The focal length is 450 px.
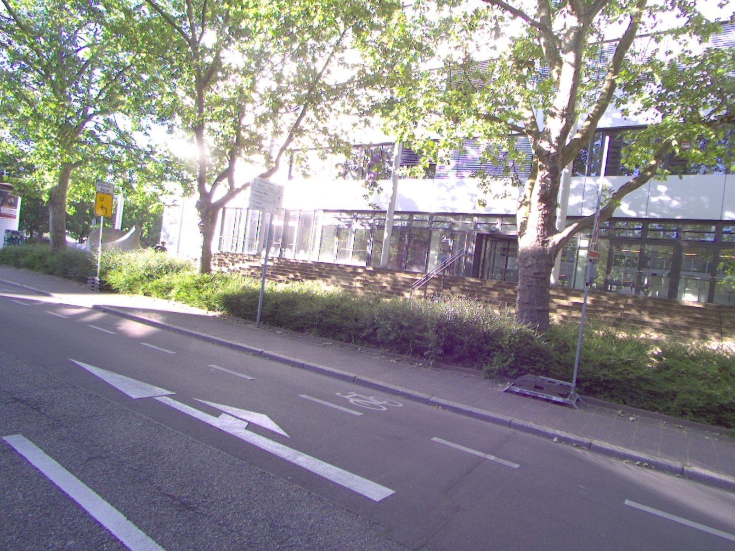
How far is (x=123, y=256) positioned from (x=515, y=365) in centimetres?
1640

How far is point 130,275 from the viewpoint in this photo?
15.3m

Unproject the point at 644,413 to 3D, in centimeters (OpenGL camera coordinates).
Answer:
(426, -205, -668)

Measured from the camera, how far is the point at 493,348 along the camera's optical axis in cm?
816

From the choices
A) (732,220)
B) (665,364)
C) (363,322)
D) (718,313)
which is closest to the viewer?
(665,364)

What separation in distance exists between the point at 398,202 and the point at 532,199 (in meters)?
16.2

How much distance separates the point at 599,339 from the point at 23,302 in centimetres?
1354

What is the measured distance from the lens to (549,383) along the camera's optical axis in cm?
712

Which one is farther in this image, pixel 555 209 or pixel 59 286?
pixel 59 286

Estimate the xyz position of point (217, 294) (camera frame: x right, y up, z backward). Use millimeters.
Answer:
(-4139, -501, -12848)

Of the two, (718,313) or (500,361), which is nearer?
(500,361)

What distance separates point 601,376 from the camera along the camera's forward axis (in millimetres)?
7101

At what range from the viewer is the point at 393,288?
17.9 metres

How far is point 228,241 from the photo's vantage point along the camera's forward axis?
34.3 m

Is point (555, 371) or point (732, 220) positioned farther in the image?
point (732, 220)

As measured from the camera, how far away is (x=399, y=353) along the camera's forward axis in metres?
9.33

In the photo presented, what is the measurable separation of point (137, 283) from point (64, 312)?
13.3 ft

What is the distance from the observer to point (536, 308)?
8.43m

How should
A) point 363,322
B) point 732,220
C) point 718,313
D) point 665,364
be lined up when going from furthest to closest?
point 732,220, point 718,313, point 363,322, point 665,364

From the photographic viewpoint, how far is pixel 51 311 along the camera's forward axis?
10850 millimetres

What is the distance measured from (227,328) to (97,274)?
815 centimetres

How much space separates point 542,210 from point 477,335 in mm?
2602

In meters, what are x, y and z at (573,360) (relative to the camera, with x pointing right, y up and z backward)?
(3.61, -1.43, -7.68)
